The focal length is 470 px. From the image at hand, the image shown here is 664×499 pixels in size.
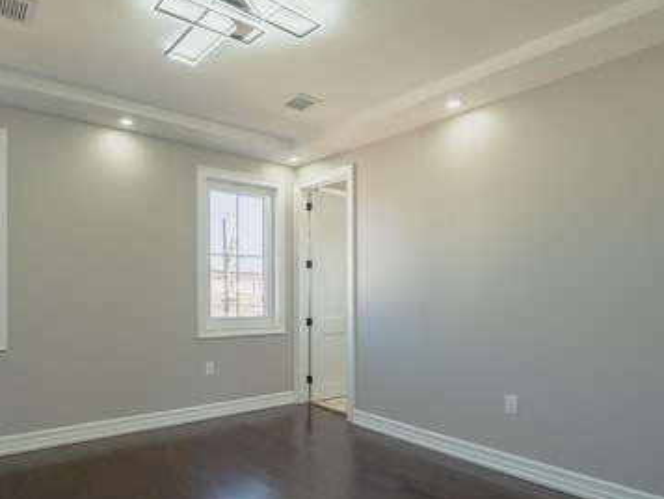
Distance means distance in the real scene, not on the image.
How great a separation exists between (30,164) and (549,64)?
3.55 m

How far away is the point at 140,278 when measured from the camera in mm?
3879

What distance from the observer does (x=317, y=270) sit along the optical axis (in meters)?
5.29

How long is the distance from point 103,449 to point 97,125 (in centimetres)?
256

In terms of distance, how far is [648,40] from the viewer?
293 cm

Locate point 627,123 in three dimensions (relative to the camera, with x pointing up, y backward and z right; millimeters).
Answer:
(685, -3046, 1636)

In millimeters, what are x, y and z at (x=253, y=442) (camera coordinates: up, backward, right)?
(-1549, -3597, -640)

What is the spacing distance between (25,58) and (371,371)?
3543 mm

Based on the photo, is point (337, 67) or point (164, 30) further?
point (337, 67)

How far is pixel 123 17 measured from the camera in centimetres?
257

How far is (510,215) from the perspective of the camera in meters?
3.51

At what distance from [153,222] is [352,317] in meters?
1.99

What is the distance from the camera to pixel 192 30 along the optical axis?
2676mm

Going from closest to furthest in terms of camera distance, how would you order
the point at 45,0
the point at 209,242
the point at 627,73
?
the point at 45,0, the point at 627,73, the point at 209,242

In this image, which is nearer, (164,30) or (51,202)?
(164,30)

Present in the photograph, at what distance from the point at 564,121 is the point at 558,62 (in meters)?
0.36

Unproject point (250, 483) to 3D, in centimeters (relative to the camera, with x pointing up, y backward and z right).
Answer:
(-149, -283, -53)

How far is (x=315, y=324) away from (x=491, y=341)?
6.97 ft

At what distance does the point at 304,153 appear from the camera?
15.8 feet

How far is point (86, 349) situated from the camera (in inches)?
138

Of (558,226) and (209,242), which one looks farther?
(209,242)

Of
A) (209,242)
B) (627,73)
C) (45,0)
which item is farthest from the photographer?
(209,242)

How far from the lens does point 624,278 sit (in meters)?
2.99
